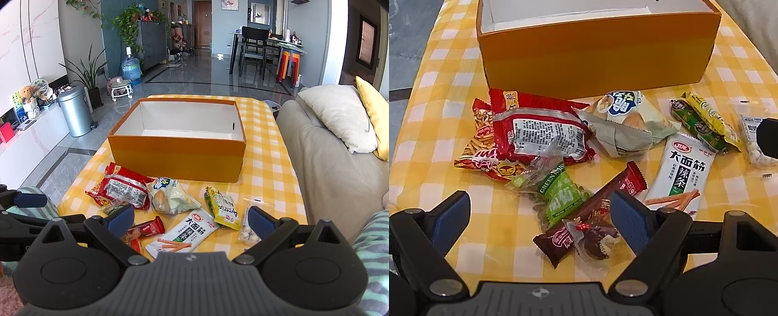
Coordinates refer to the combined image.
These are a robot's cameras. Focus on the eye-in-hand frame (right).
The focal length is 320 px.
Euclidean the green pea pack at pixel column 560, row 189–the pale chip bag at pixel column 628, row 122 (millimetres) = 92
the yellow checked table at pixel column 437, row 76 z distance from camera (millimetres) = 422
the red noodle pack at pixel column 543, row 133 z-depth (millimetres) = 312
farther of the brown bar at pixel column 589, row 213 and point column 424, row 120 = point column 424, row 120
